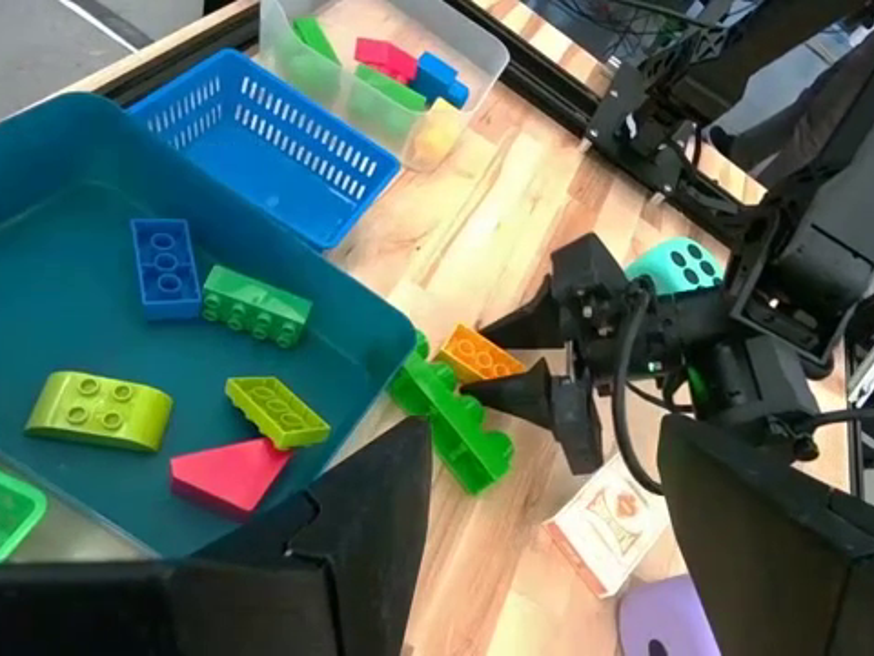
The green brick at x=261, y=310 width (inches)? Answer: Approx. 1.3 in.
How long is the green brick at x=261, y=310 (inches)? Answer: Approx. 2.4 in.
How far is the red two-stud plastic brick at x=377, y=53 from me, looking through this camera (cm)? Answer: Approx. 51.0 cm.
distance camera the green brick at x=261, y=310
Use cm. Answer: Approx. 36.8 cm.
